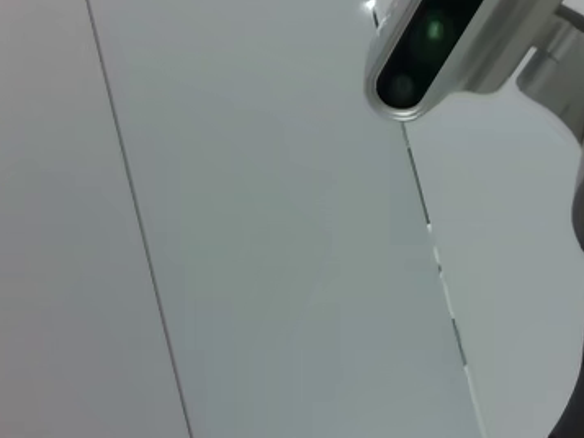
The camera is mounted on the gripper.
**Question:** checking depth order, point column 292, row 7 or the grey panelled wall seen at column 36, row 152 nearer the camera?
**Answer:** The grey panelled wall seen at column 36, row 152.

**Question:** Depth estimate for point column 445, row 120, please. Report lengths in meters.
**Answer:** 0.984 m.

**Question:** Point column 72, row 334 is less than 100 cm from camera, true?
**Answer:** Yes.

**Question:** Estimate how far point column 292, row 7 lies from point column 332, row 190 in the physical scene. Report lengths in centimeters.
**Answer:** 16.9 cm.

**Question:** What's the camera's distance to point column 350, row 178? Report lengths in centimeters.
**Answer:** 89.9 cm.

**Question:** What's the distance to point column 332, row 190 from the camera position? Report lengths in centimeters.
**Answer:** 87.0 cm.

